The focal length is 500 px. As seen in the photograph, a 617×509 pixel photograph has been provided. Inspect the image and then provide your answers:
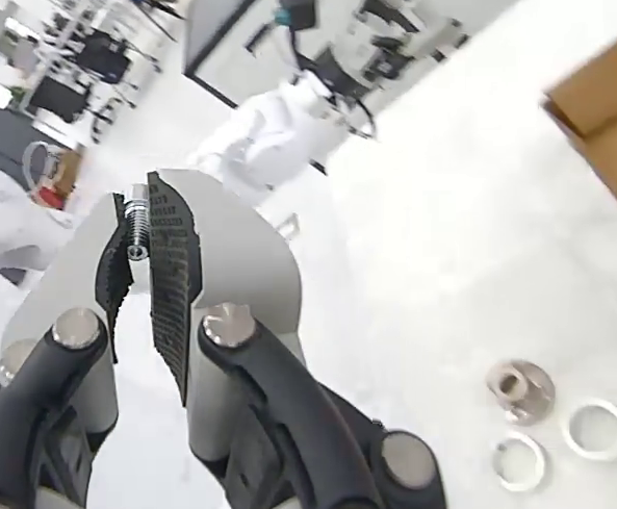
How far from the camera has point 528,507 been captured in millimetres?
477

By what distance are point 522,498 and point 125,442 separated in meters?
0.351

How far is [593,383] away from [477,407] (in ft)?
0.346

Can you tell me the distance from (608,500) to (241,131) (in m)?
0.473

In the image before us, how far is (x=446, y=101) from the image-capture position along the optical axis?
2.468ft

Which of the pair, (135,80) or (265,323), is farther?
(135,80)

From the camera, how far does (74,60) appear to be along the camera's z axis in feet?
11.025

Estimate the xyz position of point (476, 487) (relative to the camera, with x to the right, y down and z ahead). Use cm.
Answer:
(14.7, 21.1, 51.2)

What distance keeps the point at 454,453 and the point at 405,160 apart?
39.8cm

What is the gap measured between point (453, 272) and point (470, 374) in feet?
0.392

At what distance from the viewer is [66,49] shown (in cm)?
361.1

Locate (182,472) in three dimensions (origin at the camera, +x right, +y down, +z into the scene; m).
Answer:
(-0.125, 0.214, 0.492)

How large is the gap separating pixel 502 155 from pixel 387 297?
0.721 feet

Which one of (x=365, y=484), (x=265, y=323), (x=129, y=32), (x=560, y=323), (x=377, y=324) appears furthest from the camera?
(x=129, y=32)

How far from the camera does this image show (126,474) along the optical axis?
1.468ft

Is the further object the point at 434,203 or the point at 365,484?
the point at 434,203

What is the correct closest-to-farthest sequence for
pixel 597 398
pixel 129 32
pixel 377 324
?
pixel 597 398 → pixel 377 324 → pixel 129 32

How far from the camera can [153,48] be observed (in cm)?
389.3

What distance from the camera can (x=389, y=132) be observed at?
0.821 meters

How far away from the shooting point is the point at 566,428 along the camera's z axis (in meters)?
0.472

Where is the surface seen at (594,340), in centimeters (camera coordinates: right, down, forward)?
(24.3, 7.4, 49.7)

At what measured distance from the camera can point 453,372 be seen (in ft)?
1.894

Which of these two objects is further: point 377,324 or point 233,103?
point 233,103
